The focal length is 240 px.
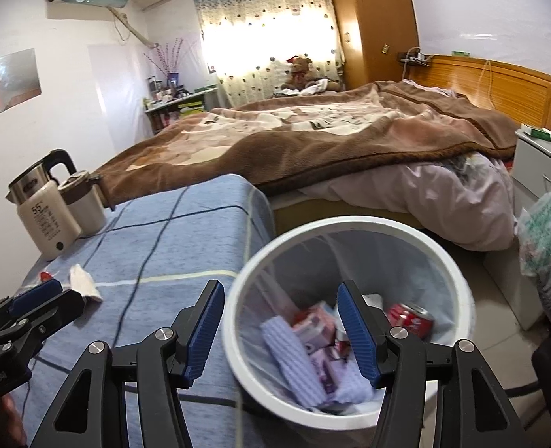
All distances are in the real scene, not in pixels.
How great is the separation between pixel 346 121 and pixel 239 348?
40.26 inches

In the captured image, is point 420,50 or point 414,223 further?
point 420,50

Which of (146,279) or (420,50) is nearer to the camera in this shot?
(146,279)

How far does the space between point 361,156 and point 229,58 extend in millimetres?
2457

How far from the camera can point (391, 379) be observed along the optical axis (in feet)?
0.20

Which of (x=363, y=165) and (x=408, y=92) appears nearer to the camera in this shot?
(x=363, y=165)

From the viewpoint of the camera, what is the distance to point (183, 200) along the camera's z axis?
464 mm

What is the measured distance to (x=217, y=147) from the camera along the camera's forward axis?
0.90 metres

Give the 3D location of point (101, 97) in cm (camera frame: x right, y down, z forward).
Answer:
(-147.7, -106.6, 145.9)

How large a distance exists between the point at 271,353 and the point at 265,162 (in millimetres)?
502

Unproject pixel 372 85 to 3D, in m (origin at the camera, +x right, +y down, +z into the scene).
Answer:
(0.742, -1.069, 1.549)

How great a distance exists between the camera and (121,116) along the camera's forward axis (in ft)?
5.77

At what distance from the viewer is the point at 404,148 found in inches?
23.67

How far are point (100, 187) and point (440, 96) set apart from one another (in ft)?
5.21

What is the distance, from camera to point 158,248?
348 mm

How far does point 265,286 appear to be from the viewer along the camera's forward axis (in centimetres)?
28.6

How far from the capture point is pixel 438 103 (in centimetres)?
92.9
